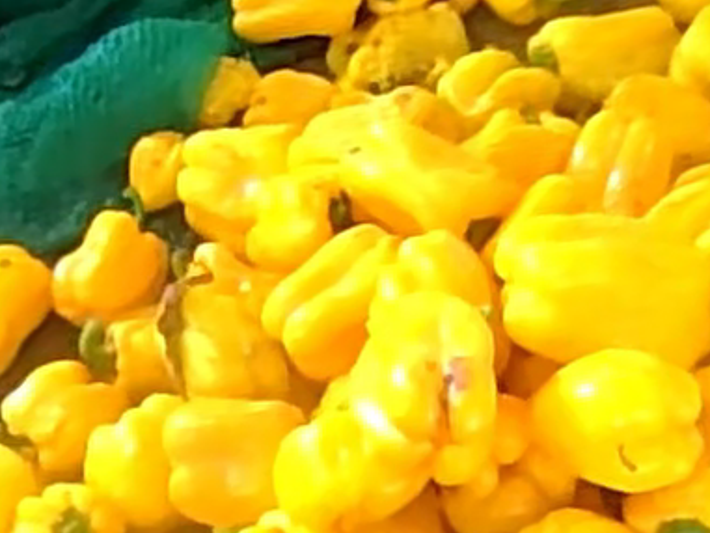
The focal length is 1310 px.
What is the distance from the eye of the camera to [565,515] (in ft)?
2.219

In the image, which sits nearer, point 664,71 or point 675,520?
point 675,520

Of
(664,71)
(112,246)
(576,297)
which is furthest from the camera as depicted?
(664,71)

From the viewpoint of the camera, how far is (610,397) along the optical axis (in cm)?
65.7

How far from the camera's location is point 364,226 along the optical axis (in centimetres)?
83.7

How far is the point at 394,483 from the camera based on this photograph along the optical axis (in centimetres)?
67.8

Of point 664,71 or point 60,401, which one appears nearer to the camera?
point 60,401

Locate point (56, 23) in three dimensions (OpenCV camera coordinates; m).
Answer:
(-0.251, -0.205, 1.119)

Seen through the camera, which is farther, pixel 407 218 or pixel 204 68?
pixel 204 68

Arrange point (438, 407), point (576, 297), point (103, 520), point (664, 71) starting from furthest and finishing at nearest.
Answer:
1. point (664, 71)
2. point (103, 520)
3. point (576, 297)
4. point (438, 407)

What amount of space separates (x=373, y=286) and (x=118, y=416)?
0.196 m

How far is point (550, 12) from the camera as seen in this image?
1.131m

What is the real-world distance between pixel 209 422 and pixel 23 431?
16.0cm

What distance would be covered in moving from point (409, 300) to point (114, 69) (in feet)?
1.329

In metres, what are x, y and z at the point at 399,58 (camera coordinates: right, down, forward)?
(0.037, -0.169, 1.072)

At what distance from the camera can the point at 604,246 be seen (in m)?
0.731

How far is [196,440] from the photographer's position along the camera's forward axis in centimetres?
76.4

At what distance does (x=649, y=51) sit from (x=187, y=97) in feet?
1.230

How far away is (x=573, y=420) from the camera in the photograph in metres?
0.659

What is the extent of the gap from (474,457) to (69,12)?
2.105ft

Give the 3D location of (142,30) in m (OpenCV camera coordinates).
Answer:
(-0.164, -0.182, 1.021)

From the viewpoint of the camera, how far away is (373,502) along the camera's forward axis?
68.8cm

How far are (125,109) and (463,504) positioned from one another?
0.458 metres
